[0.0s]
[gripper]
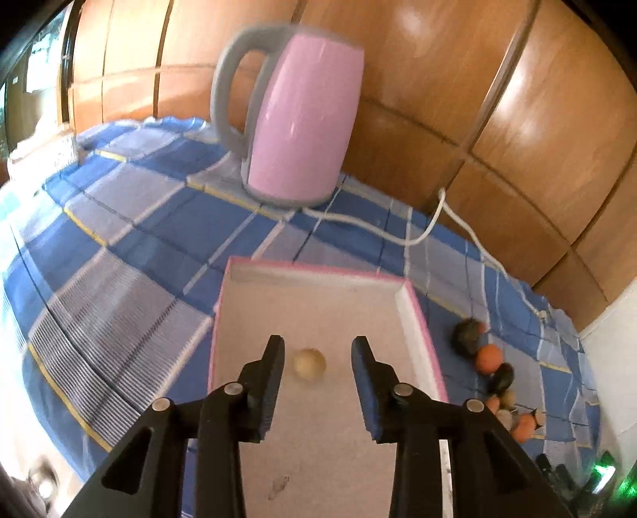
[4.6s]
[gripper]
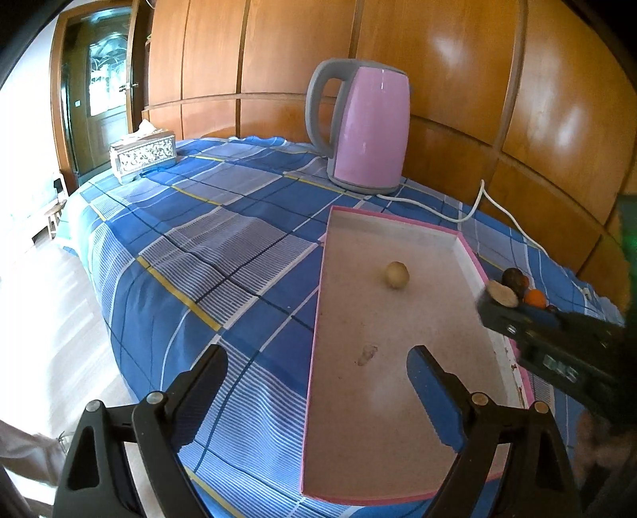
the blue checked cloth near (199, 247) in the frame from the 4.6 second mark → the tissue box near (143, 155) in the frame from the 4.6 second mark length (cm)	41.3
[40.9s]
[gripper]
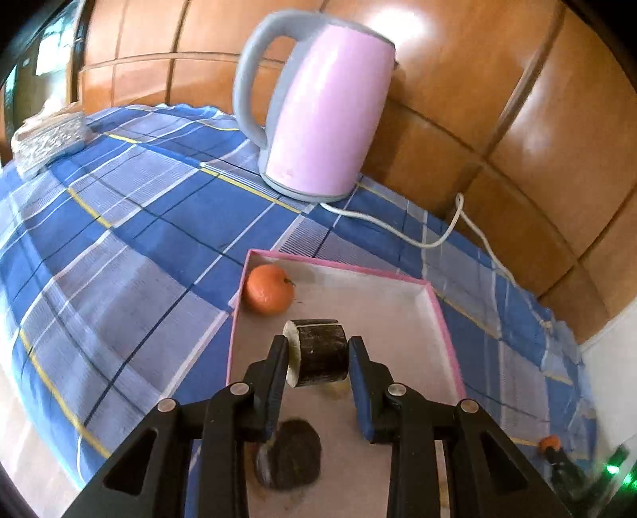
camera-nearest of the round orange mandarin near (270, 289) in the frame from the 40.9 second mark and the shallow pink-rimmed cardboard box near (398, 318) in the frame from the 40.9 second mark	round orange mandarin
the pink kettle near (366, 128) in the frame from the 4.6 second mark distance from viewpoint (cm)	34.8
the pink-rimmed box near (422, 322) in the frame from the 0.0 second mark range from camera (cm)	23.1
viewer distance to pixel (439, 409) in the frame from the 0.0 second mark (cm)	6.6
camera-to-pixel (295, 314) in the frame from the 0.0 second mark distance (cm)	22.6
